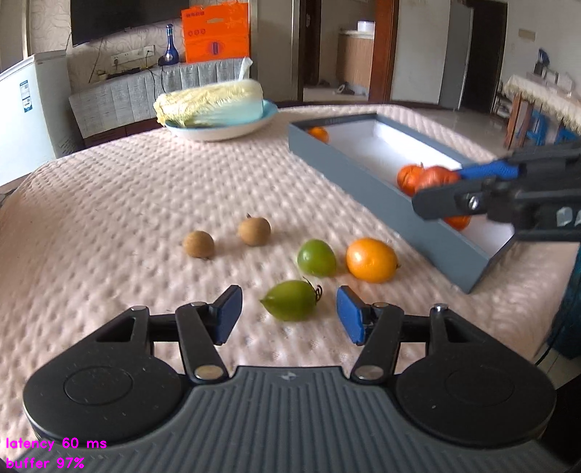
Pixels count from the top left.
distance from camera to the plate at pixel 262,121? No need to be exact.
0.41 metres

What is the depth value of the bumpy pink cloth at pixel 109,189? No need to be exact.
0.30 metres

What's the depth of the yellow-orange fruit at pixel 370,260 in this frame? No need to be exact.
0.18 metres

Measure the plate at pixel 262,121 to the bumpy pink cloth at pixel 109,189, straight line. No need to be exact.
0.25 metres

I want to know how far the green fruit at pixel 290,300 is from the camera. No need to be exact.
0.16 metres

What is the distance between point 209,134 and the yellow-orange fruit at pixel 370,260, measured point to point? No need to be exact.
0.31 metres

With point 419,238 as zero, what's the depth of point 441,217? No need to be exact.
-0.08 metres

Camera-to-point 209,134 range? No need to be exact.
0.38 metres

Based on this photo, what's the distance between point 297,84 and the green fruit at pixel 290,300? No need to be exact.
2.25 metres

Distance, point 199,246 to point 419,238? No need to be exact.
0.18 metres

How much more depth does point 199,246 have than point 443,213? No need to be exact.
0.08 metres

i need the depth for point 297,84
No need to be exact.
2.05 metres

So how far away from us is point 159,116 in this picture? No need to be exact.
0.41 metres

